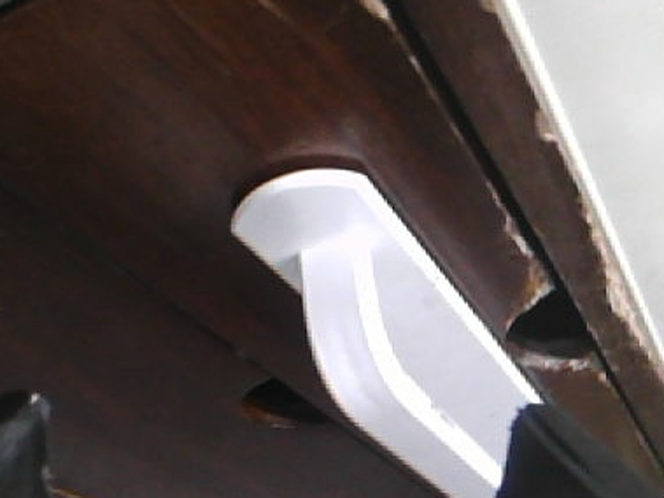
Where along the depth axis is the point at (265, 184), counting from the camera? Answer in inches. Roughly 6.4 inches.
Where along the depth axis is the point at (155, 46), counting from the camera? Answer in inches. Roughly 5.3 inches.
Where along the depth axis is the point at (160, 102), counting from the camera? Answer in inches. Roughly 5.7 inches.
